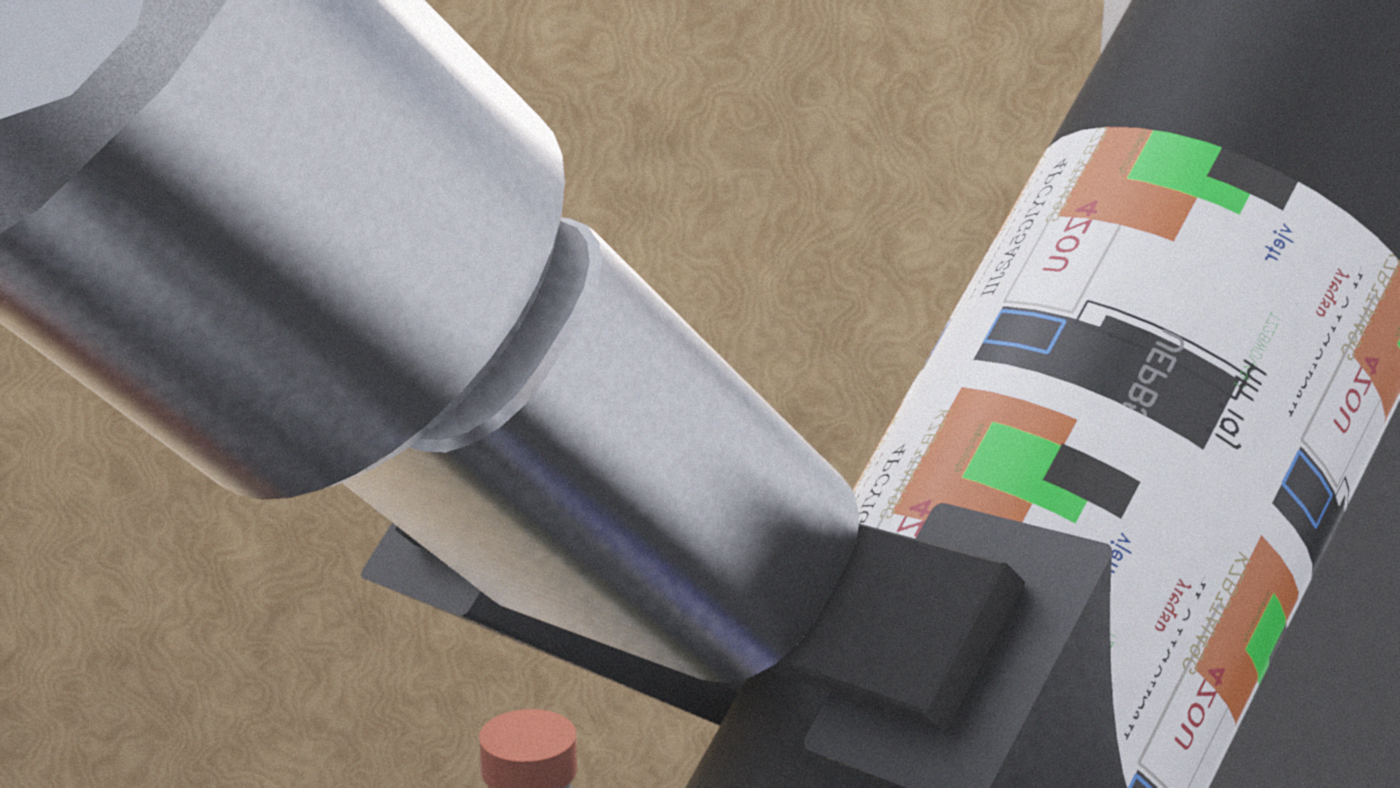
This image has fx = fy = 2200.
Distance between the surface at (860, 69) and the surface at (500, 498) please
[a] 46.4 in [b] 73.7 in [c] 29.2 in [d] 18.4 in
[c] 29.2 in
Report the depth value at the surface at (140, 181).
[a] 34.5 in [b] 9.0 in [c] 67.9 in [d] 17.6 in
[b] 9.0 in
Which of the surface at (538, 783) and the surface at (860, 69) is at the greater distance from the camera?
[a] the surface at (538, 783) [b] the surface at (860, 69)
[b] the surface at (860, 69)
